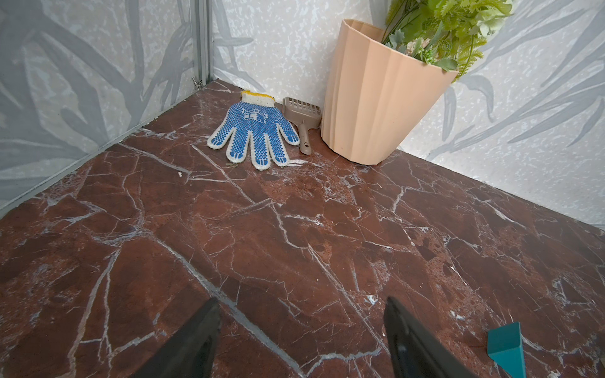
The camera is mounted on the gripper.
Q1. Hey, is the teal block within 6 inches of your fingertips right now?
A1. no

Q2. Hey, is the small brown scoop within 8.4 inches of your fingertips right now?
A2. no

Q3. Hey, is the peach flower pot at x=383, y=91 within 8 inches of your fingertips right now?
A3. no

Q4. Hey, is the blue dotted glove within 6 inches of your fingertips right now?
A4. no

